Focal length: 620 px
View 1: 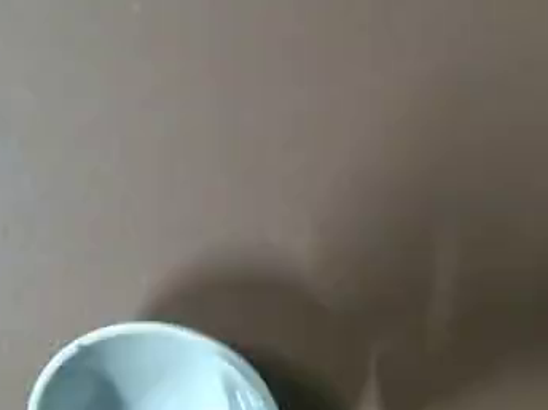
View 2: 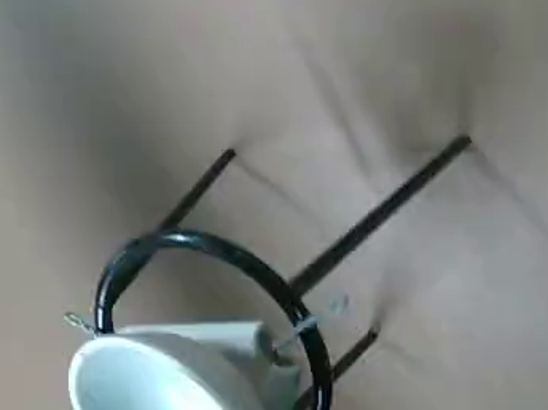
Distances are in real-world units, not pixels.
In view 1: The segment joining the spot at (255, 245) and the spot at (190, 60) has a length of 48mm.
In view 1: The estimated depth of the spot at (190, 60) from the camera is 149mm.
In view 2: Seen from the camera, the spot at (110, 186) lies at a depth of 346mm.
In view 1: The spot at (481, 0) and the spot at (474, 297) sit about 72mm from each other.
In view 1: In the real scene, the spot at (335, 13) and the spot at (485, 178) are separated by 53mm, point to point.
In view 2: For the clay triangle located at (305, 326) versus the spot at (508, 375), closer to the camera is the clay triangle located at (305, 326).
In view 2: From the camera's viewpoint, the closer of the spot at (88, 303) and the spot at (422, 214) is the spot at (422, 214).
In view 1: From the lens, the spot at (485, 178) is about 149mm away.
